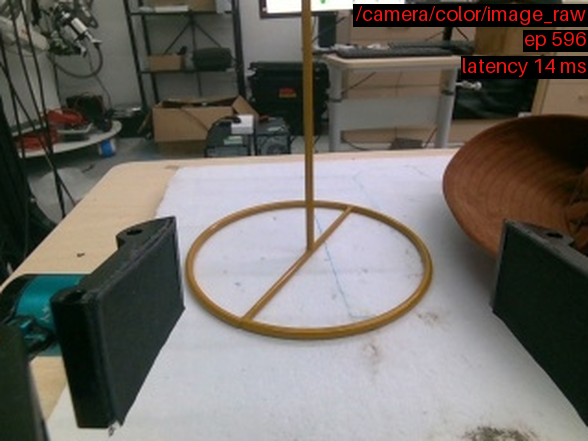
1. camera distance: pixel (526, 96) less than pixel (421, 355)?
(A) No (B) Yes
A
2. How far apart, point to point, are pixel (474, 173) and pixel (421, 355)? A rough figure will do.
0.2 m
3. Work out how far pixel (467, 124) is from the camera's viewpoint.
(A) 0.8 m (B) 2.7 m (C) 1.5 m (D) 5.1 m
B
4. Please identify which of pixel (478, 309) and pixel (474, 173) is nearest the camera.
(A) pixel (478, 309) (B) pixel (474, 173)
A
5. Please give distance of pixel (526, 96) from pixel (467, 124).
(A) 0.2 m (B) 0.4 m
B
